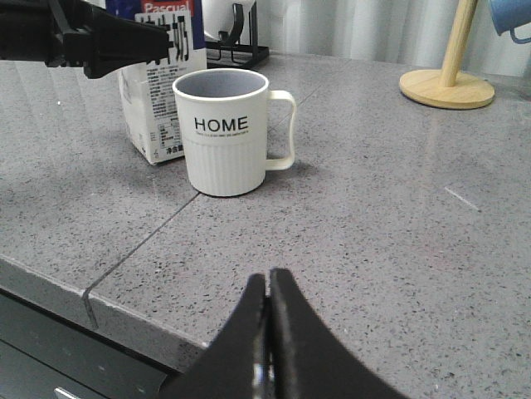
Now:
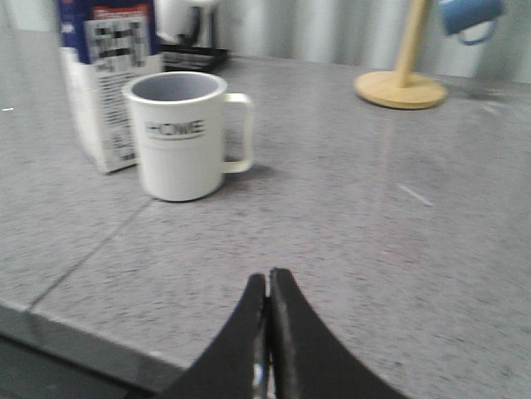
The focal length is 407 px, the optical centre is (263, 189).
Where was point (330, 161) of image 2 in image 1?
[374, 161]
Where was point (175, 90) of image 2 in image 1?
[220, 86]
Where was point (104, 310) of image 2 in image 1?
[155, 300]
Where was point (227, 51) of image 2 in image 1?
[268, 49]
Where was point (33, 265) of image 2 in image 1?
[86, 253]
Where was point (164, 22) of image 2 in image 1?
[206, 20]
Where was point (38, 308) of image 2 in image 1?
[93, 294]
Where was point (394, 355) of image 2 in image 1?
[446, 365]
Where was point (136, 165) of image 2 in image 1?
[182, 158]
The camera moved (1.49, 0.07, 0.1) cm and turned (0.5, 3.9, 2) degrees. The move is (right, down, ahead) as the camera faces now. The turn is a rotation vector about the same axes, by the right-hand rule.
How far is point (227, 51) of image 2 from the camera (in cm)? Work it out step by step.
In image 1: (268, 49)
Lens distortion: small
Corrected for the turn = (268, 49) rotated by (-0.5, -3.9, -2) degrees = (235, 53)
Shift in x = 235 - 227 = 8 px, too small to triangulate
Depth by eye: about 74.1 cm
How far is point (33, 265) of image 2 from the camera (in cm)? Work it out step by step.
In image 1: (86, 253)
Lens distortion: small
Corrected for the turn = (86, 253) rotated by (-0.5, -3.9, -2) degrees = (54, 266)
Shift in x = 54 - 33 = 21 px
Pixels from centre = 54 - 263 = -209 px
Depth = (focal length * move right - pixels from centre * move ahead) / shift = (407 * 1.49 - (-209) * 0.1) / 21 = (606.43 - (-20.9)) / 21 = 627.33 / 21 = 29.9 cm
